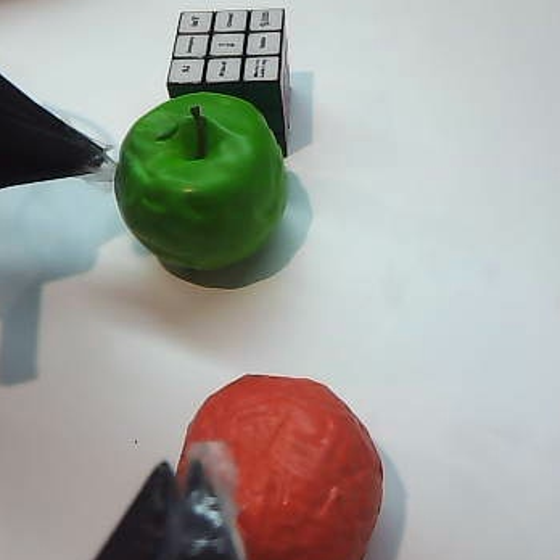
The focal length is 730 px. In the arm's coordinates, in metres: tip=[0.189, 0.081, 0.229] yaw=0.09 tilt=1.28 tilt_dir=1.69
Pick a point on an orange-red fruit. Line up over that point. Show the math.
Orange-red fruit: pixel (284, 473)
Spot straight below the gripper: below the image
Gap right in the image ≈ 0.004 m
Gap up in the image ≈ 0.051 m
Image right, in the arm's axes = (cos(yaw), sin(yaw)) = (cos(0.09), sin(0.09)) = (0.996, 0.090)
Image up, in the arm's axes = (-sin(yaw), cos(yaw)) = (-0.090, 0.996)
Move = gap right × image right + gap up × image up = 0.004 × (0.996, 0.090) + 0.051 × (-0.090, 0.996) = (-0.001, 0.051) m
Goal = tip + move = (0.189, 0.081) + (-0.001, 0.051) = (0.188, 0.132) m
Length of the move = √((-0.001)² + 0.051²) = 0.051 m
Already lined up (within 0.02 m)? 0.051 ≥ 0.02, so no
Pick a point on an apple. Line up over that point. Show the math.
Apple: pixel (198, 185)
Spot straight below the gripper: below the image
Gap right in the image ≈ -0.030 m
Gap up in the image ≈ 0.169 m
Image right, in the arm's axes = (cos(yaw), sin(yaw)) = (cos(0.09), sin(0.09)) = (0.996, 0.090)
Image up, in the arm's axes = (-sin(yaw), cos(yaw)) = (-0.090, 0.996)
Move = gap right × image right + gap up × image up = -0.030 × (0.996, 0.090) + 0.169 × (-0.090, 0.996) = (-0.045, 0.166) m
Goal = tip + move = (0.189, 0.081) + (-0.045, 0.166) = (0.144, 0.247) m
Length of the move = √((-0.045)² + 0.166²) = 0.172 m
Already lined up (within 0.02 m)? 0.172 ≥ 0.02, so no
